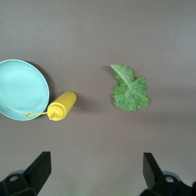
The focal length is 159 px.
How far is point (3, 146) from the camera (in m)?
0.581
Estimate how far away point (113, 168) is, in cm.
59.7
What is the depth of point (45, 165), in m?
0.138
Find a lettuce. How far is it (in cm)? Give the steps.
Position in the image: (130, 89)
Endpoints: (129, 67), (131, 110)
Apparent span = √((131 − 129)² + (110 − 67)²) = 43 px
Physical span ≈ 14.0 cm
Depth = focal length × physical span ÷ apparent span = 159 × 14.0 ÷ 43 = 51.8 cm
